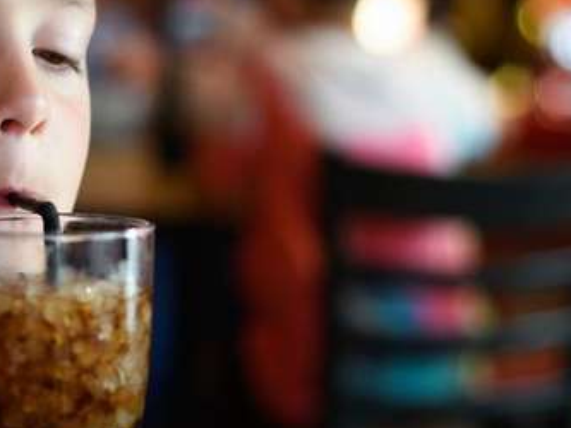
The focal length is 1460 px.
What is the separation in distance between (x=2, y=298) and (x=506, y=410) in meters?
1.55

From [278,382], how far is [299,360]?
55 mm

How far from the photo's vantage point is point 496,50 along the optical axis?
589 cm

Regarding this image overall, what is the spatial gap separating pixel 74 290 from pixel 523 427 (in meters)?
1.83

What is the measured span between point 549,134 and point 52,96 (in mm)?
2062

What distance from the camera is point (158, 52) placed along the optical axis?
3.48 meters

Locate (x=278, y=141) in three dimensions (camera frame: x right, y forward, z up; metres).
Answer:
(-0.01, 2.38, 0.12)

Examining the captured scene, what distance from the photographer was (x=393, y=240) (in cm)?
237

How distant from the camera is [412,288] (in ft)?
7.11

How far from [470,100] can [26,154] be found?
186cm

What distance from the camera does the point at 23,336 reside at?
0.66 meters

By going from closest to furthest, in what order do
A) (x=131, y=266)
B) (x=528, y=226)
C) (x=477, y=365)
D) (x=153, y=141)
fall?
(x=131, y=266) → (x=528, y=226) → (x=477, y=365) → (x=153, y=141)

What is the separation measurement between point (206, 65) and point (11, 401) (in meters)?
2.55

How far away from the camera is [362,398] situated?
2.10 metres

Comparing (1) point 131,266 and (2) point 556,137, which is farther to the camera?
(2) point 556,137

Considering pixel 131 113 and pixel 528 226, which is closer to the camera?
pixel 528 226

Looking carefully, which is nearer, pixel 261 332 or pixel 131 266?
pixel 131 266

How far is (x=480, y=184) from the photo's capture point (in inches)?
75.4

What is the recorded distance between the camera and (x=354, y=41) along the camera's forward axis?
2.48m

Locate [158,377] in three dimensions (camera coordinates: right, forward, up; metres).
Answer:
(-0.24, 2.75, -0.31)

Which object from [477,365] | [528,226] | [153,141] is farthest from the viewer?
[153,141]

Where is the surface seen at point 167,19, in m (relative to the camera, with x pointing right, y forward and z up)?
(-0.25, 3.12, 0.42)

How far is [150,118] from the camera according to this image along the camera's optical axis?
3140 millimetres
